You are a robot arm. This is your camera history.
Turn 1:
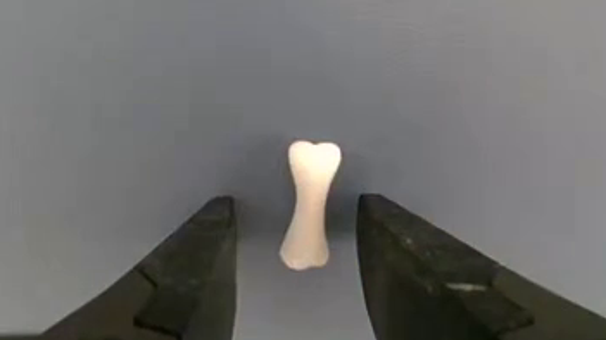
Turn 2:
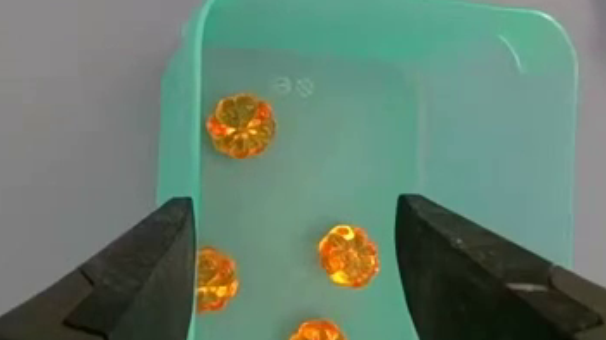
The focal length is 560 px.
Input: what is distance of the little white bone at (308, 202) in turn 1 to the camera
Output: Maybe 0.107 m.
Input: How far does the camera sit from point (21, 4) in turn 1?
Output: It's 0.090 m away.
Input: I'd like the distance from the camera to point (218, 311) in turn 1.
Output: About 0.082 m from the camera.
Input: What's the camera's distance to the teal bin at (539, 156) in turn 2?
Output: The camera is 0.193 m from the teal bin at (539, 156) in turn 2.
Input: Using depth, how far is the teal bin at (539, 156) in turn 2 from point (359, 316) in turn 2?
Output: The distance is about 0.089 m.
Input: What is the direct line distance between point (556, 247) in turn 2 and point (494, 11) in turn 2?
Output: 0.078 m
